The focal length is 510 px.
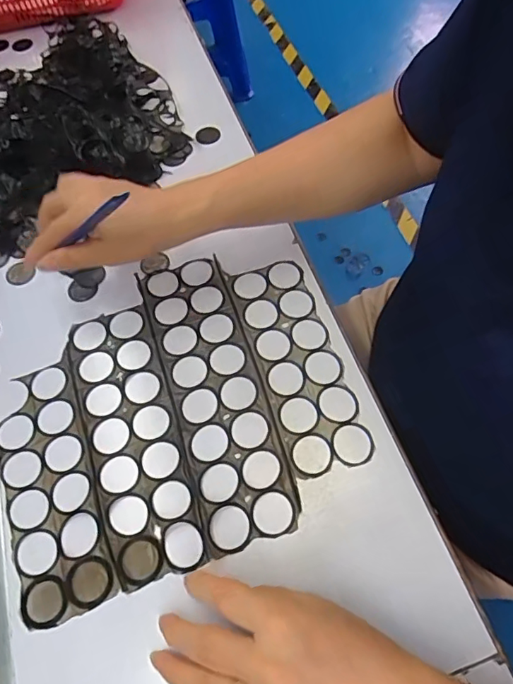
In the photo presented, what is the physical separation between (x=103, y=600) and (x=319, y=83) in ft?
5.83

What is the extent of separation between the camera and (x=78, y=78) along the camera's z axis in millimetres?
615

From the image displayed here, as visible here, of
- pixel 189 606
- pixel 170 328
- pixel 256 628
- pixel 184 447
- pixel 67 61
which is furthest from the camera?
pixel 67 61

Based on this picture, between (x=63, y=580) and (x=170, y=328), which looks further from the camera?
(x=170, y=328)

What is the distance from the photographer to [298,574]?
350 millimetres

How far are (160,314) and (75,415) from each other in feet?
0.37

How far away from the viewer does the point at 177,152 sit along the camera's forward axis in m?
0.56

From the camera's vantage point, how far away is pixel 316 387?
41.4 centimetres

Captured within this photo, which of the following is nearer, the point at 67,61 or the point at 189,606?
the point at 189,606

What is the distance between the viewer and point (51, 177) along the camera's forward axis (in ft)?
1.72

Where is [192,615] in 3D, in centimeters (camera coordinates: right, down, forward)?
(-4.3, 18.3, 33.8)

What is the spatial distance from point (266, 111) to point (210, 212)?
4.935 feet

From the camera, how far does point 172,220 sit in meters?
0.40

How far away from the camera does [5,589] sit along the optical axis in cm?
35.4

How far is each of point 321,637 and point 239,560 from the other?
0.09 m

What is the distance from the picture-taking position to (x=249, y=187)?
0.40 meters

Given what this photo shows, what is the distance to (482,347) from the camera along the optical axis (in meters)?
0.27

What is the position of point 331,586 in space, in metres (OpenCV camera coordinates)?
(0.051, 0.166, 0.344)

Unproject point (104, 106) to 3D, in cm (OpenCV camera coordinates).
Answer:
(-17.3, -26.9, 57.7)

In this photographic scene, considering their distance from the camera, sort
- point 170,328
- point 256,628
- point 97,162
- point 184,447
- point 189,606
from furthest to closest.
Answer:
point 97,162, point 170,328, point 184,447, point 189,606, point 256,628

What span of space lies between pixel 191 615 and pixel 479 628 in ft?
0.61

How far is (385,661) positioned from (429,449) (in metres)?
0.15

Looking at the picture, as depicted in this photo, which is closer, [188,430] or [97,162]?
[188,430]
